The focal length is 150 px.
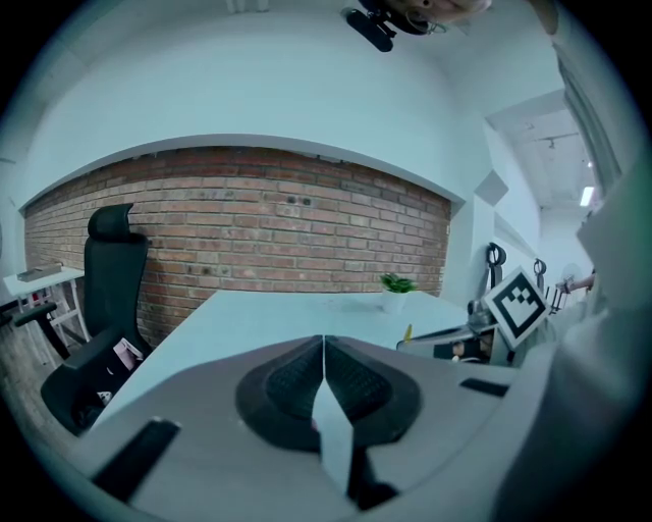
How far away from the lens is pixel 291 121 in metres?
0.486

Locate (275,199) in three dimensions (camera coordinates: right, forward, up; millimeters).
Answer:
(-222, 646, 280)

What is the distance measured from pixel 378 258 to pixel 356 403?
2.652ft

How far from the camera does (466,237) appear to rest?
831 mm

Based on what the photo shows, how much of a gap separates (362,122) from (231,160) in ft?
2.035

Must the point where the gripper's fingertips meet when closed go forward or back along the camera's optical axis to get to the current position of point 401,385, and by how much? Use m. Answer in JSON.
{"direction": "back", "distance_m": 0.062}

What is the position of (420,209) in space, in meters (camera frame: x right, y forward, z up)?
(0.602, 0.854, 0.328)

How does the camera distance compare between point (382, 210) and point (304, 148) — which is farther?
point (382, 210)

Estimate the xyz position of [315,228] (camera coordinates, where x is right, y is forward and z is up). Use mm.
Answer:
(-46, 712, 153)

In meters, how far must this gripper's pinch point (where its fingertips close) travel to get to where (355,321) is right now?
0.436

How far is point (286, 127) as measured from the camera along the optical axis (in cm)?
48.6

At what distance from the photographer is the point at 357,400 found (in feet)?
0.223

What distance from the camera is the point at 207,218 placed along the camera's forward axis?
0.578m

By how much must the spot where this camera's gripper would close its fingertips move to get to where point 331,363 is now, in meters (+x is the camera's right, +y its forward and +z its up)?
(-0.003, -0.016, -0.017)

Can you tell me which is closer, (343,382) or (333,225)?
(343,382)

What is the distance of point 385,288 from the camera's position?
0.582 m

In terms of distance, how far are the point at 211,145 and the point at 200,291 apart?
667mm

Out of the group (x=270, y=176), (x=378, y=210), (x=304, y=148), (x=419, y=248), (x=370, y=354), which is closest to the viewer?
(x=370, y=354)

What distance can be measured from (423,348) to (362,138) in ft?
2.536

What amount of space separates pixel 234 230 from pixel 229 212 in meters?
0.086

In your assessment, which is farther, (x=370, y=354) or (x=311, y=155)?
(x=311, y=155)

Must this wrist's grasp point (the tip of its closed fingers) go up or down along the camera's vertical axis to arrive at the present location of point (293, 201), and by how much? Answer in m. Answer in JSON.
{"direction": "up", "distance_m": 0.328}

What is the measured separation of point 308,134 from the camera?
511 mm

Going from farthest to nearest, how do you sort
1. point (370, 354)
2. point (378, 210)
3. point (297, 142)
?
point (378, 210) > point (297, 142) > point (370, 354)

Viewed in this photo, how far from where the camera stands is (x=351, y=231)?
2.499 ft

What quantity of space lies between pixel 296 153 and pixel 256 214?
1.143ft

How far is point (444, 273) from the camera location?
3.249 feet
